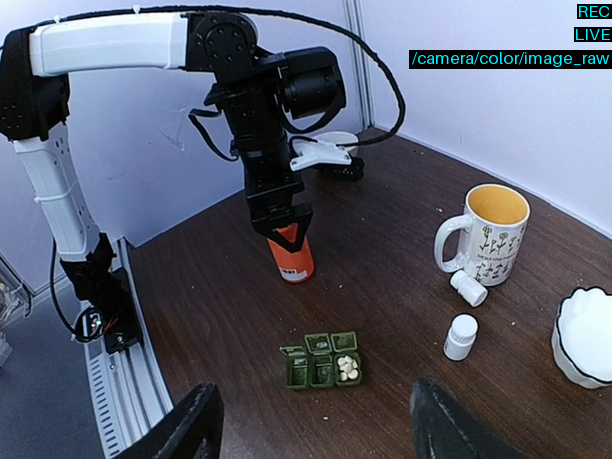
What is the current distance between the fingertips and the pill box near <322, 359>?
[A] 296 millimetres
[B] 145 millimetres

[A] 296 millimetres

